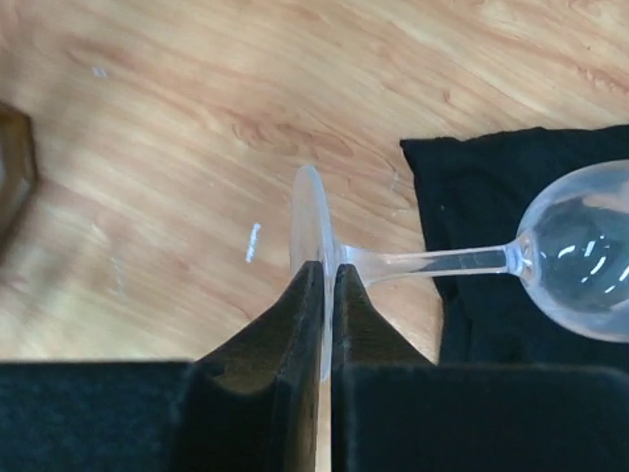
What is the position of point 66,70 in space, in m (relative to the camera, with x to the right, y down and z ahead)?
(-0.167, -0.112, 0.351)

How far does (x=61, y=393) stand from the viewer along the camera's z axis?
0.035m

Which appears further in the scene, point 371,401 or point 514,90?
point 514,90

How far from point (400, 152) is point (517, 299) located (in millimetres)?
122

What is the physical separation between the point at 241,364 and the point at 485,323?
0.820 feet

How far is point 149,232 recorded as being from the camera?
34.6 cm

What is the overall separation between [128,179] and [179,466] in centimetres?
33.5

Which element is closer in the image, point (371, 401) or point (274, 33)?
point (371, 401)

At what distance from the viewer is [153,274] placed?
34.5 cm

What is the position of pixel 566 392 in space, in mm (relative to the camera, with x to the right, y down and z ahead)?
(16, 10, 33)

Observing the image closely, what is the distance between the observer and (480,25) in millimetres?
344

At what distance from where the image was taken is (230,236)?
0.345 metres

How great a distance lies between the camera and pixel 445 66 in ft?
1.128

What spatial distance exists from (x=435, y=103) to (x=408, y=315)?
0.145 metres

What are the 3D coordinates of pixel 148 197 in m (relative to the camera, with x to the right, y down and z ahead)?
(-0.109, -0.026, 0.347)

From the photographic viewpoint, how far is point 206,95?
0.348 metres

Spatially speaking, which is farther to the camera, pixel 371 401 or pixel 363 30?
pixel 363 30

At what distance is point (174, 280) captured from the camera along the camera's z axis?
34.5cm

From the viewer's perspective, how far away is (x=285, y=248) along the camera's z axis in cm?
34.3

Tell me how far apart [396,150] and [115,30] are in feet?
0.682

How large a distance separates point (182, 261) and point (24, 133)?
132mm
